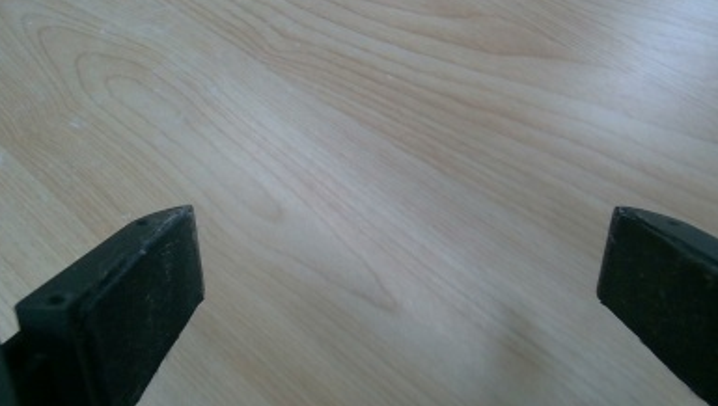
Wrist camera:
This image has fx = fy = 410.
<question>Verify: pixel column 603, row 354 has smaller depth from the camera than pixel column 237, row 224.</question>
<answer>yes</answer>
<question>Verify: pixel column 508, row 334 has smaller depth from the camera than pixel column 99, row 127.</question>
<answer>yes</answer>
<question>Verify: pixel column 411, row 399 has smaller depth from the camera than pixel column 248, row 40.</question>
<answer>yes</answer>
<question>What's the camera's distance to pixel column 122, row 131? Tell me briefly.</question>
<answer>It's roughly 16 centimeters from the lens.</answer>
